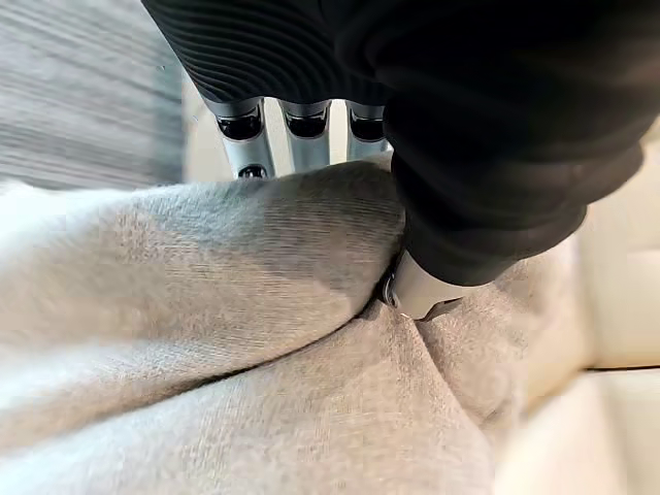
distance the spot at pixel (x=441, y=418) to the spot at pixel (x=205, y=220) (cm): 8.7
the spot at pixel (x=374, y=172) range from camera (cm): 8.7
measured distance the spot at pixel (x=472, y=338) to the spot at pixel (x=545, y=213) (cm): 6.4
